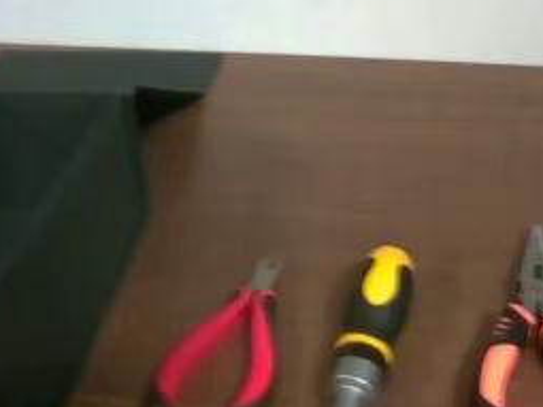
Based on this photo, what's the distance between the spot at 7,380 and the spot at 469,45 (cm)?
Approximately 46 centimetres.
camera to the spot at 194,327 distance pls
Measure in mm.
Approximately 348 millimetres.
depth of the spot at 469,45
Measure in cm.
Approximately 58 centimetres.
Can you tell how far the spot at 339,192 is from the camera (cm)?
Approximately 44 centimetres.
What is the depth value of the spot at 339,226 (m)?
Approximately 0.41 metres.
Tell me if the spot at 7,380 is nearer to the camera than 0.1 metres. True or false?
False.
